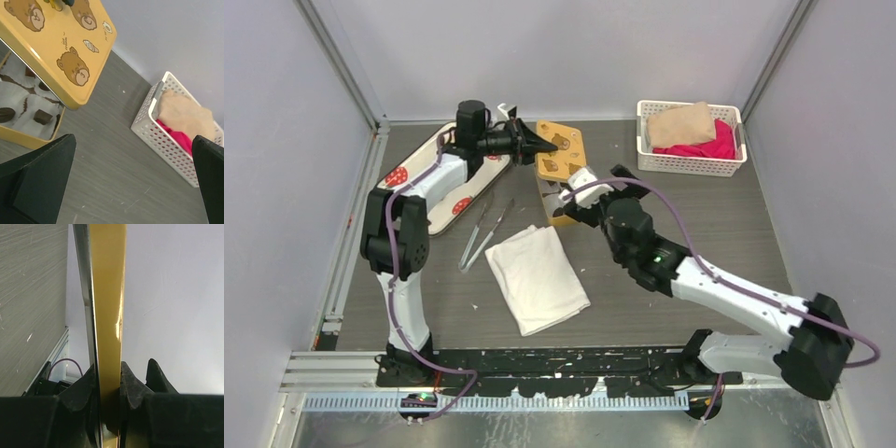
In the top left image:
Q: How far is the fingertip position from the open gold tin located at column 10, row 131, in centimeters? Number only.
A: 23.4
